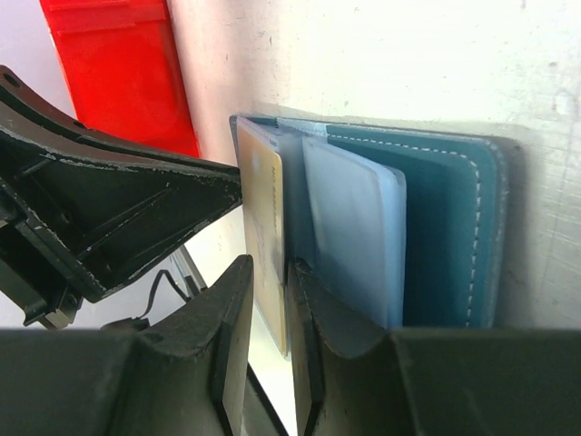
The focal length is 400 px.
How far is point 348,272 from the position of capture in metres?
0.113

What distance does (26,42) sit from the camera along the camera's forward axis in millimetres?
537

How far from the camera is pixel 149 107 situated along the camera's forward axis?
0.922ft

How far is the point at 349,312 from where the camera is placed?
92 millimetres

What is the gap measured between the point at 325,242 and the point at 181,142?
209mm

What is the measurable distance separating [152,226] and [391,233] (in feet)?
0.402

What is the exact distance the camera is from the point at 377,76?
99 millimetres

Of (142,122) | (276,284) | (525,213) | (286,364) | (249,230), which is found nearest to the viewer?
(525,213)

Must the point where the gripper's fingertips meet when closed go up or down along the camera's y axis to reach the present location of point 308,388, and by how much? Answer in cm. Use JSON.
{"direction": "down", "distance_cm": 1.7}

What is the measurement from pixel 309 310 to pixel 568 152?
0.059 metres

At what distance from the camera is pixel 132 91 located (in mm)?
273

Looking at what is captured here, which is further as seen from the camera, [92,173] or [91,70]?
[91,70]

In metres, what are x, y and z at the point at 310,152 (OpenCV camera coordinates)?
(0.006, -0.020, 0.121)

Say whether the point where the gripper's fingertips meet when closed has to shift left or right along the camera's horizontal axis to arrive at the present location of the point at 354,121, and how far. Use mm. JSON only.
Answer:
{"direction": "right", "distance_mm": 27}

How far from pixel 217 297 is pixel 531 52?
3.21 inches

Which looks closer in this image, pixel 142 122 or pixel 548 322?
pixel 548 322

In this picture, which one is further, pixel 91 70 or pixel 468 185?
pixel 91 70

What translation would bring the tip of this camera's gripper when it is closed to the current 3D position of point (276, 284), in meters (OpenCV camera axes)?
(0.003, 0.008, 0.005)

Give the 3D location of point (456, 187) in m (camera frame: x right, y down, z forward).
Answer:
(0.034, -0.006, 0.082)

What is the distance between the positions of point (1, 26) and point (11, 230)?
53.6 cm

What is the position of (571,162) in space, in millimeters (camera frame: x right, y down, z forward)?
(44, -9, 63)

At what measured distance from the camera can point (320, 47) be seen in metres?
0.118

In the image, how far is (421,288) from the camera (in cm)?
10.1

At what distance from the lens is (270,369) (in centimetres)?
28.7

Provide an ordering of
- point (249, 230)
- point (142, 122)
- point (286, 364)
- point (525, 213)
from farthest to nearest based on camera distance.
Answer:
point (142, 122) → point (286, 364) → point (249, 230) → point (525, 213)

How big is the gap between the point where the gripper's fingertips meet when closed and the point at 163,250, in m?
0.058
